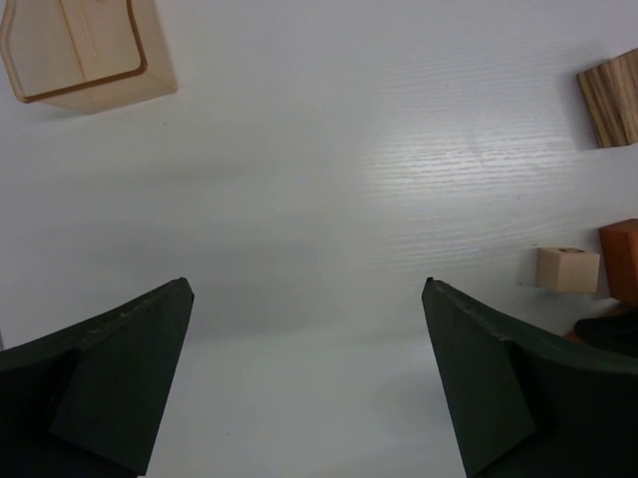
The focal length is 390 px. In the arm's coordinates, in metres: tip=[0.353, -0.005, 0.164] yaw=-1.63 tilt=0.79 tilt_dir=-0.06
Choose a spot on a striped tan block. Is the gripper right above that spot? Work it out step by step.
Striped tan block: at (608, 85)
Spot straight below the gripper: (314, 246)
Gap right in the image ~ 0.204 m
Gap up in the image ~ 0.113 m
Image right, in the arm's axes = (cos(yaw), sin(yaw)) = (cos(-1.63), sin(-1.63)) = (-0.059, -0.998)
Image up, in the arm's axes = (-sin(yaw), cos(yaw)) = (0.998, -0.059)
Move = gap right * image right + gap up * image up = 0.204 * (-0.059, -0.998) + 0.113 * (0.998, -0.059) = (0.101, -0.210) m
Goal = tip + move = (0.353, -0.005) + (0.101, -0.210) = (0.454, -0.215) m
Distance to move = sqrt(0.101**2 + (-0.210)**2) = 0.233 m
Lined up (within 0.02 m)? 0.233 >= 0.02, so no
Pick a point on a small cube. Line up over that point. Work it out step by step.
Small cube: at (565, 269)
Spot straight below the gripper: (314, 246)
Gap right in the image ~ 0.182 m
Gap up in the image ~ -0.015 m
Image right, in the arm's axes = (cos(yaw), sin(yaw)) = (cos(-1.63), sin(-1.63)) = (-0.059, -0.998)
Image up, in the arm's axes = (-sin(yaw), cos(yaw)) = (0.998, -0.059)
Move = gap right * image right + gap up * image up = 0.182 * (-0.059, -0.998) + (-0.015) * (0.998, -0.059) = (-0.026, -0.181) m
Goal = tip + move = (0.353, -0.005) + (-0.026, -0.181) = (0.327, -0.186) m
Distance to move = sqrt((-0.026)**2 + (-0.181)**2) = 0.183 m
Lined up already (within 0.02 m)? 0.183 >= 0.02, so no
